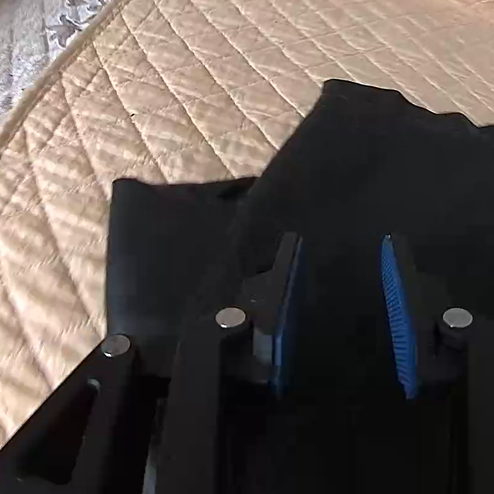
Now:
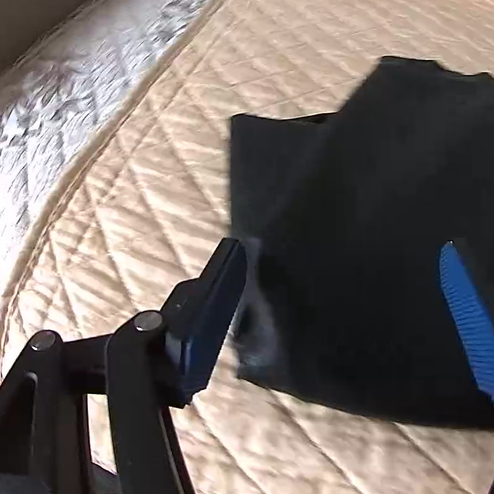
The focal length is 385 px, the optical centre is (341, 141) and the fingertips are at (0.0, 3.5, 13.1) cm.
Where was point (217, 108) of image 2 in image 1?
[104, 153]
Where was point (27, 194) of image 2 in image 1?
out of view
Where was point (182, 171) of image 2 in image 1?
[53, 258]
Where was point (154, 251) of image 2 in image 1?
[23, 375]
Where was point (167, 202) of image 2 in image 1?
[35, 308]
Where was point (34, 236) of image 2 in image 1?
out of view
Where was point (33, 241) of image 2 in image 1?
out of view
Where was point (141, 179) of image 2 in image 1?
[5, 265]
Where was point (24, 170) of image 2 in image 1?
out of view
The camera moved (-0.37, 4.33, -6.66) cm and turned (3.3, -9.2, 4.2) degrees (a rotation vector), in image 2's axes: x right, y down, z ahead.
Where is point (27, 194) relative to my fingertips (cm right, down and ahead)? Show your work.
Same point in image 1: out of view, so can't triangulate
Estimated depth ≈ 16.5 cm
Right of the camera ≈ -18.2 cm
Down from the camera ≈ 3.1 cm
From the fingertips = (right, down, depth) - fingertips = (-18.2, 3.1, 16.5) - (0.0, 3.5, 13.1) = (-18.2, -0.4, 3.4) cm
Between the fingers? no
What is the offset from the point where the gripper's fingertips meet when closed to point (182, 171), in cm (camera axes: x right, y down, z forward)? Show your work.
Same point in image 1: (53, 258)
Lens distortion: too large to triangulate
Estimated depth ≈ 19.3 cm
Right of the camera ≈ -8.5 cm
Down from the camera ≈ 1.6 cm
From the fingertips = (right, down, depth) - fingertips = (-8.5, 1.6, 19.3) - (0.0, 3.5, 13.1) = (-8.5, -1.9, 6.2) cm
Between the fingers? no
